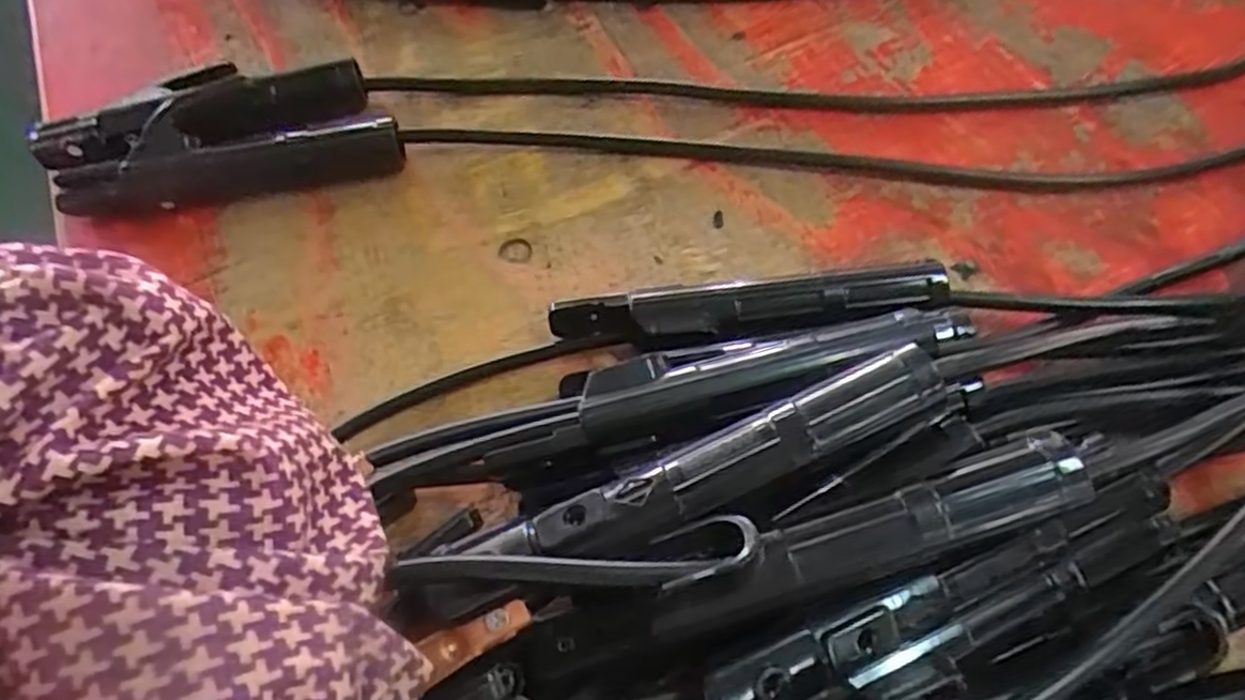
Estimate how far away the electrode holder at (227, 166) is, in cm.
45.5
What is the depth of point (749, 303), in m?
0.365
